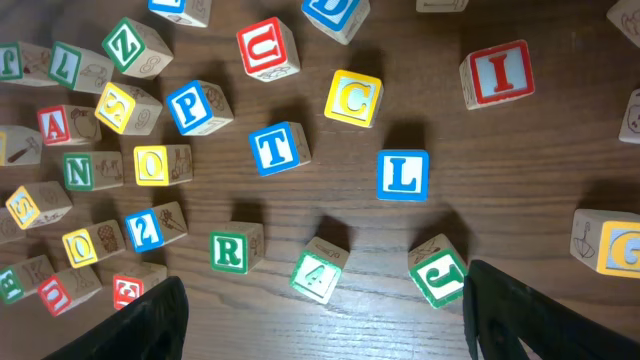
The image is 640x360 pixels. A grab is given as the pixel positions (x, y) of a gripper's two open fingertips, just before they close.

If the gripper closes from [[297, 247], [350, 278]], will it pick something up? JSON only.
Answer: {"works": true}

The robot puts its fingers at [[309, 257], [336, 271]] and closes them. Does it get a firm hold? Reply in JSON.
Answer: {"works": false, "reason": "too_narrow"}

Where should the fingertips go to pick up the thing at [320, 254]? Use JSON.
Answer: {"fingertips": [[292, 247], [354, 281]]}

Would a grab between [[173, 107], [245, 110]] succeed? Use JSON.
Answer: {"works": true}

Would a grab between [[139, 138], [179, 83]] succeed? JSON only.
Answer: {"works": false, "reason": "slips"}

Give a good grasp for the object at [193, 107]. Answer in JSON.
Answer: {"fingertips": [[195, 78], [223, 141]]}

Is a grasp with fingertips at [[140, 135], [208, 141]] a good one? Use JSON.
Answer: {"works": false, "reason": "blocked"}

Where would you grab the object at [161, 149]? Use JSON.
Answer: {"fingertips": [[133, 168], [214, 167]]}

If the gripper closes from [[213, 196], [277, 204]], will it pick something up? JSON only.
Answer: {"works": false, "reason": "misses"}

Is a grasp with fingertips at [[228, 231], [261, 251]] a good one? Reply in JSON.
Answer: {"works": false, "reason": "too_narrow"}

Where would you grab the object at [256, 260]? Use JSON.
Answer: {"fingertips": [[214, 226], [275, 257]]}

